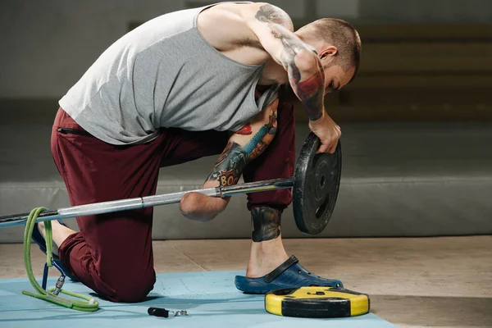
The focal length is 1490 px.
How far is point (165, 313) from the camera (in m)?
4.363
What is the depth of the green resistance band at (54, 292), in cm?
462.9
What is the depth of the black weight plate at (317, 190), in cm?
462.5
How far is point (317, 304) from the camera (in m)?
4.281
